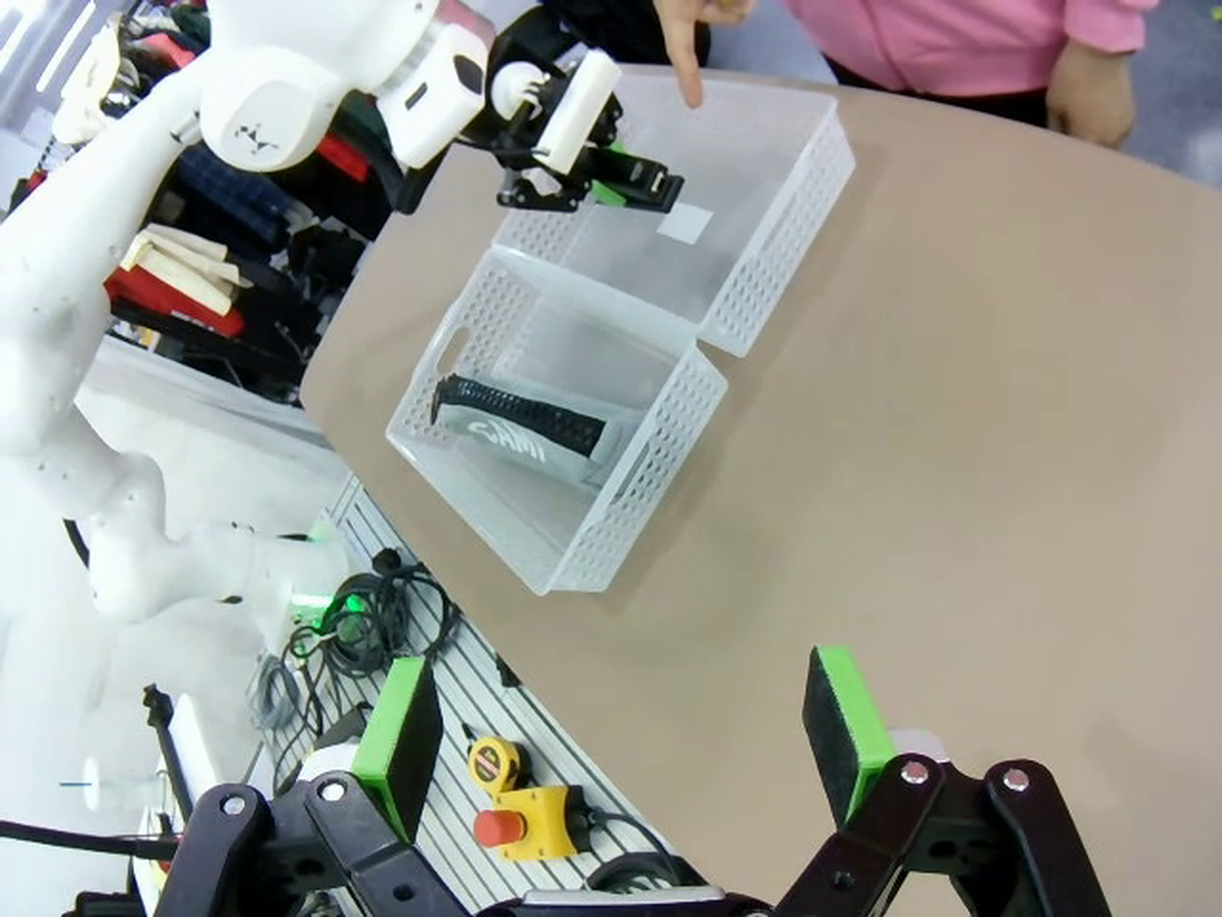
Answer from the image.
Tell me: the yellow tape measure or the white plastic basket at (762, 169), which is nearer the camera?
the white plastic basket
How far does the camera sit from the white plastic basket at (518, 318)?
0.690 m
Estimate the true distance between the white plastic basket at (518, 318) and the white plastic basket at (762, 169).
0.284 m
